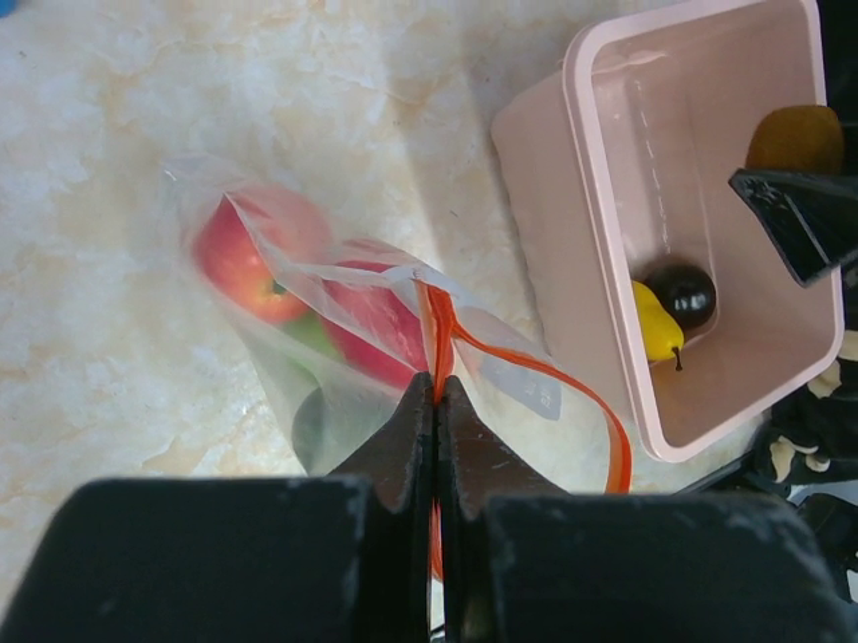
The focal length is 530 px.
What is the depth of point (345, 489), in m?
0.035
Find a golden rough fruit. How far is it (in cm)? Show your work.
Location: (799, 139)
Endpoints: (794, 170), (798, 106)
Size in pixels = sqrt((798 - 794)^2 + (170 - 106)^2) = 64 px
Real size: about 3.8 cm
Distance = focal length * real size / size in pixels = 530 * 3.8 / 64 = 31.5 cm
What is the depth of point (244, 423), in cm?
38.4
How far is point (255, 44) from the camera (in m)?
0.349
